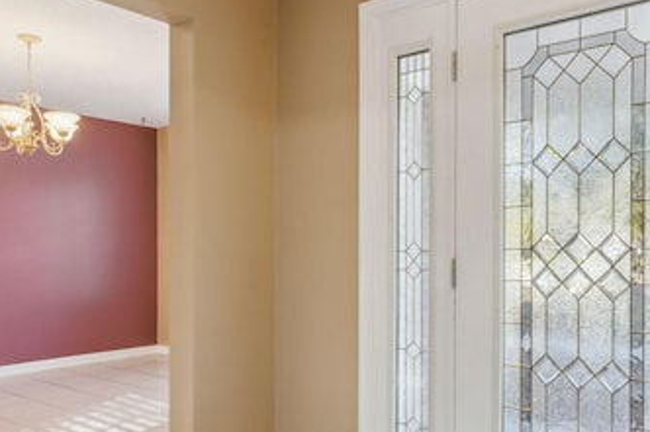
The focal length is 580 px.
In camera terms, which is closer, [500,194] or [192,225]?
[500,194]

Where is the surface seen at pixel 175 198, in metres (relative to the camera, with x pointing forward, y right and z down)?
(2.68, -0.64, -0.07)

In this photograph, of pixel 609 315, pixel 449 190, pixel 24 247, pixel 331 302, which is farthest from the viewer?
pixel 24 247

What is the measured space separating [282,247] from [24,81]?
358cm

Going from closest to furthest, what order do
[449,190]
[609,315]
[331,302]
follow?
[609,315] → [449,190] → [331,302]

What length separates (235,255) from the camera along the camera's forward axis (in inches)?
107

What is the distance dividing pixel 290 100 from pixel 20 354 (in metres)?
4.66

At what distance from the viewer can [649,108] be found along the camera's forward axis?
175 cm

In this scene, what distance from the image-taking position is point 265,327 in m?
2.83

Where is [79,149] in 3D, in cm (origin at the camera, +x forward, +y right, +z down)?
(656, -252, -66)

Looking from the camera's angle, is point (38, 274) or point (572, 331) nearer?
point (572, 331)

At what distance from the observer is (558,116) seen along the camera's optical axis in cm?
195

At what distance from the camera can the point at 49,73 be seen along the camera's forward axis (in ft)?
16.7

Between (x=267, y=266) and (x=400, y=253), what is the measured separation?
2.42ft

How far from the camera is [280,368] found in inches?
111

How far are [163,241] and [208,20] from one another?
479 cm

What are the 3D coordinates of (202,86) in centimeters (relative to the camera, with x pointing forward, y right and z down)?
(265, -51, -54)

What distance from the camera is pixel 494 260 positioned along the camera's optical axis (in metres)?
2.08

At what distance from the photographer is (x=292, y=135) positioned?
284 cm

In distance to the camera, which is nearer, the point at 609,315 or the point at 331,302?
the point at 609,315

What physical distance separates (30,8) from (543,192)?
3.22 m

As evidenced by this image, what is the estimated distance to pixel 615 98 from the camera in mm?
1823

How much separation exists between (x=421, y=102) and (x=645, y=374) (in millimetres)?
1350
